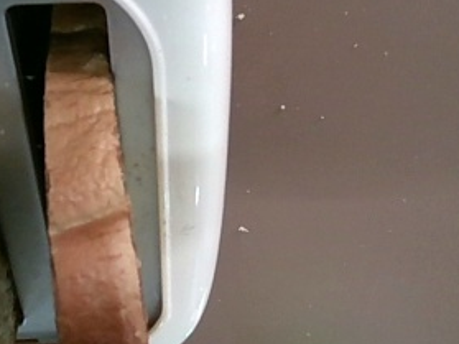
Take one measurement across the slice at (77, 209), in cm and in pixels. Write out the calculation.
True size ≈ 1.7 cm
Opposite edges: (48, 214), (129, 203)
Apparent size = √((129 - 48)² + (214 - 203)²) = 82 px
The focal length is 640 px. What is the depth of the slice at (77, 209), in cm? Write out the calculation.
Depth = focal length × true size / apparent size = 640 × 1.7 / 82 = 13.3 cm
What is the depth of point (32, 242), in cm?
20.9
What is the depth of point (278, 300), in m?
0.48
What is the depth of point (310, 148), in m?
0.39
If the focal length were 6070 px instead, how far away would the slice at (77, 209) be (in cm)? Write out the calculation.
Depth = focal length × true size / apparent size = 6070 × 1.7 / 82 = 125.8 cm
